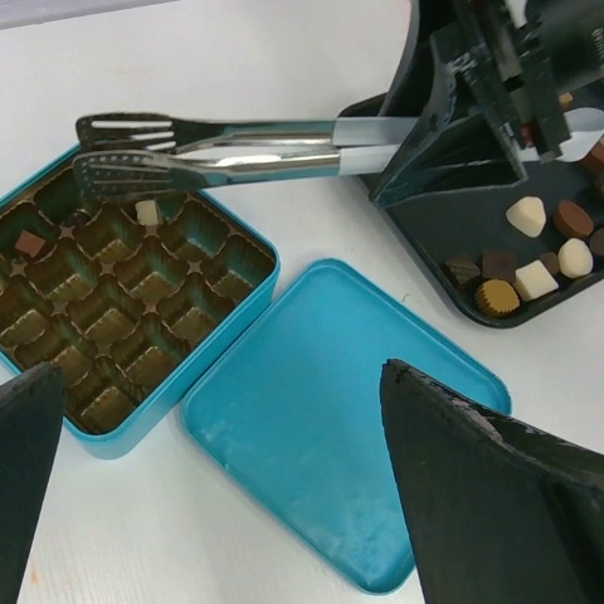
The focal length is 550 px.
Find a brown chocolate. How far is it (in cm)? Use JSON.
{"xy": [573, 220], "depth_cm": 46.1}
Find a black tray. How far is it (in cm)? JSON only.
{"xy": [451, 223], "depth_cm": 47.0}
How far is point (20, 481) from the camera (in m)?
0.12
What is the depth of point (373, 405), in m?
0.39
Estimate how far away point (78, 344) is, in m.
0.39
